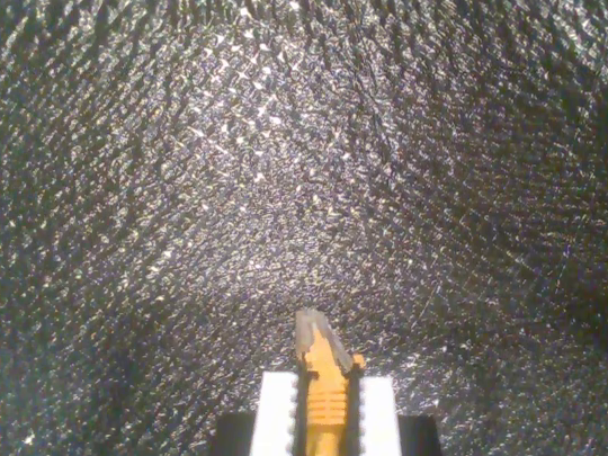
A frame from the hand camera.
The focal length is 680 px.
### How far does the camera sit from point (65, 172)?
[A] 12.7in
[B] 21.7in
A

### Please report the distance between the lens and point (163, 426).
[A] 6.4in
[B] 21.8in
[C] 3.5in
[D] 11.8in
D

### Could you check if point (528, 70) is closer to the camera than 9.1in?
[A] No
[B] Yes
A

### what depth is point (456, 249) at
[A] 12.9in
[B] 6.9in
A

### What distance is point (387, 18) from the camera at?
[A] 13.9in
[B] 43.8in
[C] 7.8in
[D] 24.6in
A

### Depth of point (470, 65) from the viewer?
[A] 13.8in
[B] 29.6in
A

